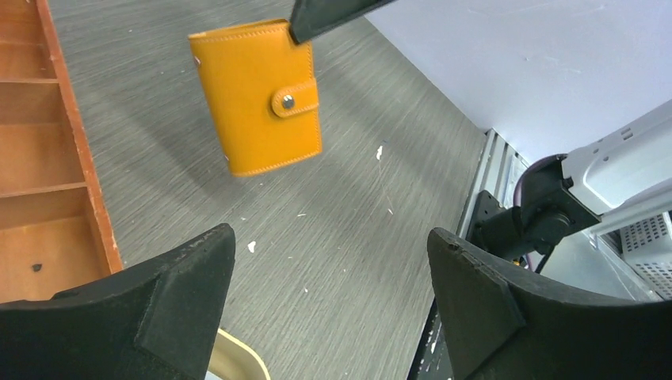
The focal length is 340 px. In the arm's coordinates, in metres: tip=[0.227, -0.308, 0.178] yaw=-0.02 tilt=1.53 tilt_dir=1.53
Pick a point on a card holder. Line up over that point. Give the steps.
Card holder: pixel (255, 66)
Spot straight below the gripper: (229, 326)
Error right in the image ≈ -0.044 m, after correcting for the viewing angle (in raw pixels, the point is right of the landing spot)
Error up in the image ≈ 0.128 m
Image right, in the arm's axes = (cos(yaw), sin(yaw)) = (cos(-0.02), sin(-0.02)) = (1.000, -0.020)
Image up, in the arm's axes = (-sin(yaw), cos(yaw)) = (0.020, 1.000)
Move = error right × image right + error up × image up = -0.044 × (1.000, -0.020) + 0.128 × (0.020, 1.000) = (-0.041, 0.129) m
Goal = tip + move = (0.227, -0.308) + (-0.041, 0.129) = (0.186, -0.179) m
Length of the move = √((-0.041)² + 0.129²) = 0.135 m
Lined up before the move (within 0.02 m)? 0.135 ≥ 0.02, so no
